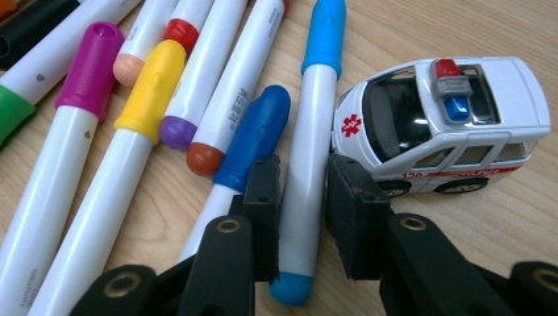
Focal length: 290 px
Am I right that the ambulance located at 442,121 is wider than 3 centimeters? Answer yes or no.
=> yes
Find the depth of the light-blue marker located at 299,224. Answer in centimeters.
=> around 8.2 centimeters
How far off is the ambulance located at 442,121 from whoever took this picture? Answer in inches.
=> around 3.4 inches
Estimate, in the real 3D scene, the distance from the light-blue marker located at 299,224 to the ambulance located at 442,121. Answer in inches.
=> around 2.1 inches
